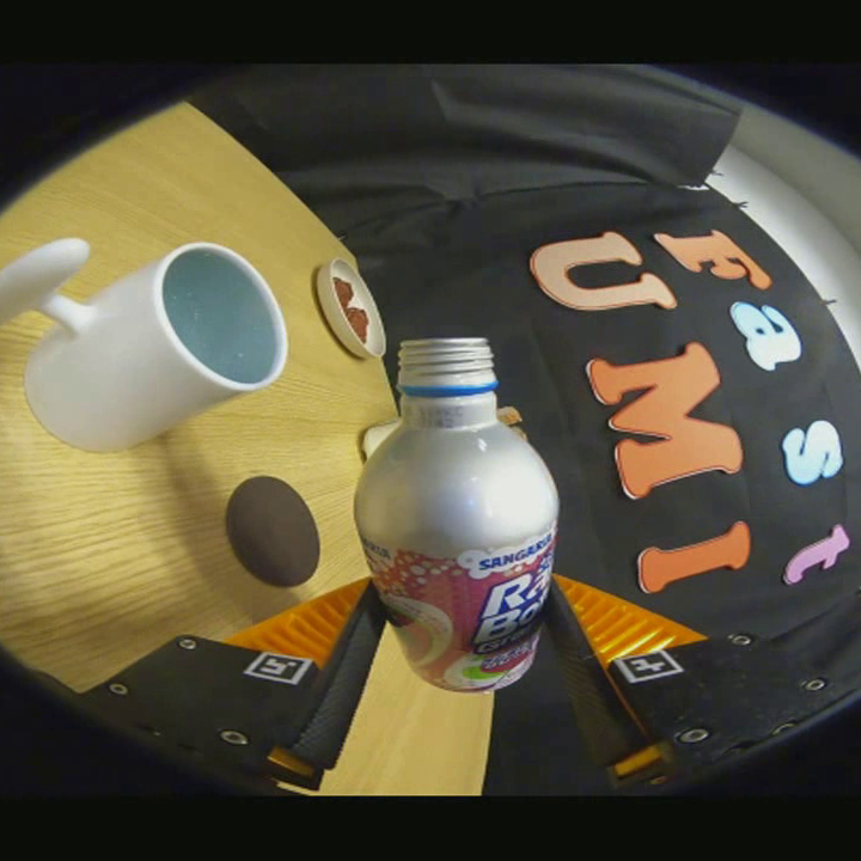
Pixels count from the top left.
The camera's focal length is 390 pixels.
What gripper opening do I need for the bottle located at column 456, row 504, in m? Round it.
roughly 0.06 meters
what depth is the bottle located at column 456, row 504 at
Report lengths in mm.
Its depth is about 98 millimeters.
